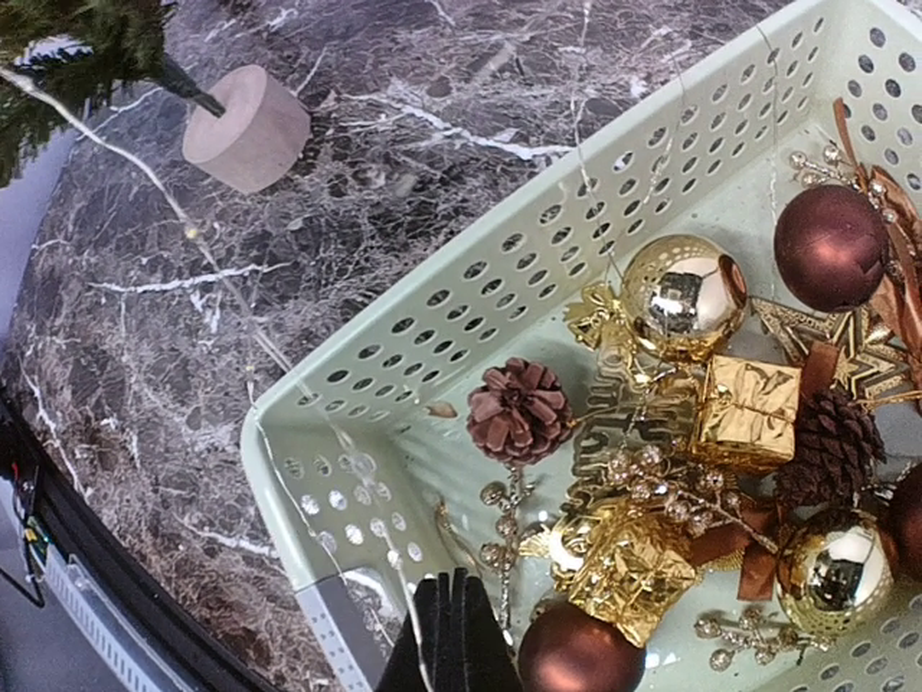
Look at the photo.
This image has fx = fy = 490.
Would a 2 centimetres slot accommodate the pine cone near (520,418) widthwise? Nope
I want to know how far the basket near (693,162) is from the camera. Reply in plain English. Relative to the camera, the basket near (693,162) sits at a depth of 16.2 centimetres.
